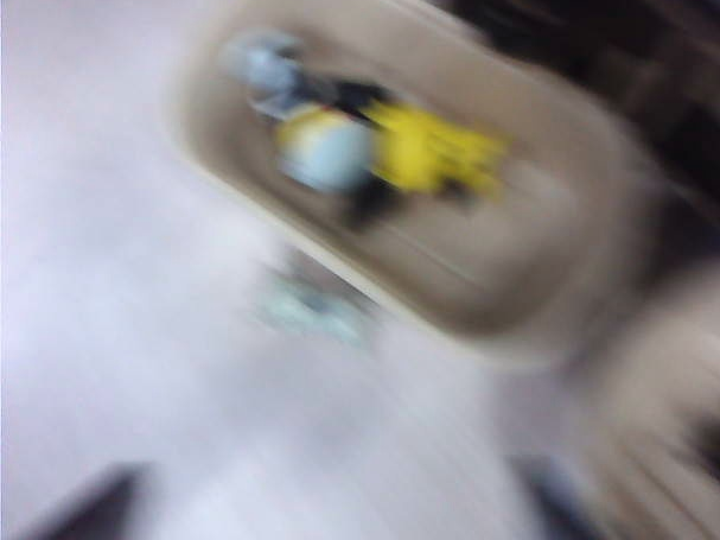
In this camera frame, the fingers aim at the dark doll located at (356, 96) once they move up.
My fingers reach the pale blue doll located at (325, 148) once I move twenty millimetres to the left, one millimetre up and one hundred fifty-four millimetres forward.
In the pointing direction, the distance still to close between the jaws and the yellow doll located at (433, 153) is one hundred fifty-three millimetres.
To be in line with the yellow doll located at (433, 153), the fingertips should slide twenty-six millimetres to the right.
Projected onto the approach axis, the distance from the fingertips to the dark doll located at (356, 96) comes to one hundred seventy-two millimetres.
